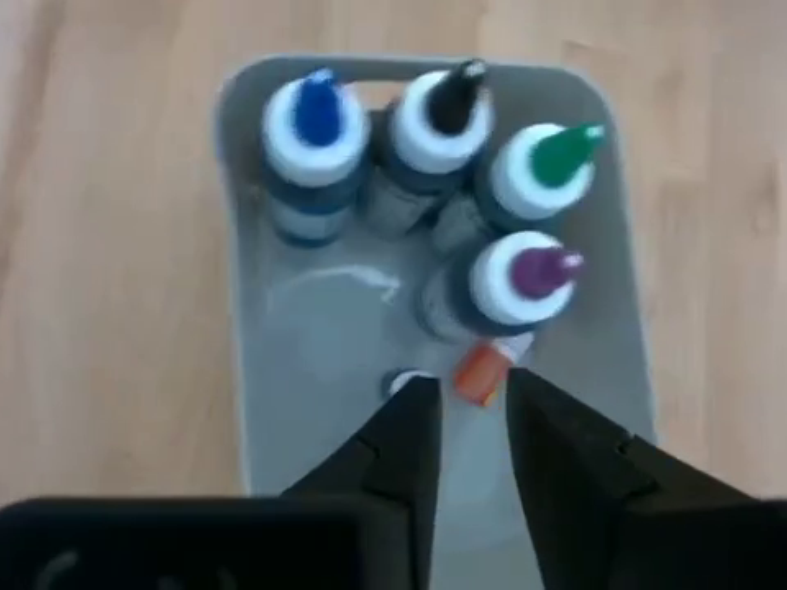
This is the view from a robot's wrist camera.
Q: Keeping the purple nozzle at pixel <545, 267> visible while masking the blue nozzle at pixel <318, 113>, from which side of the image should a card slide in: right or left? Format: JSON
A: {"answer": "left"}
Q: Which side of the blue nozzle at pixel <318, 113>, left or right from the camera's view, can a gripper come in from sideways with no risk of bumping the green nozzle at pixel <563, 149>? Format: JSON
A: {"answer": "left"}
